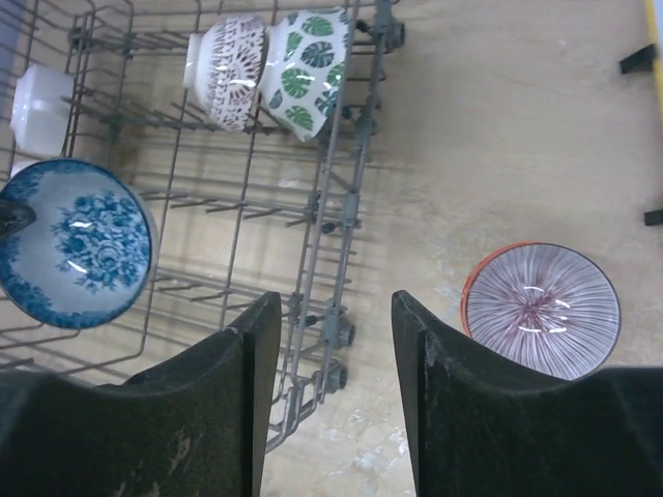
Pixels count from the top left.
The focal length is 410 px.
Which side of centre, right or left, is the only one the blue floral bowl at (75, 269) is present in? left
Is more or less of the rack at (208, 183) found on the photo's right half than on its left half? less
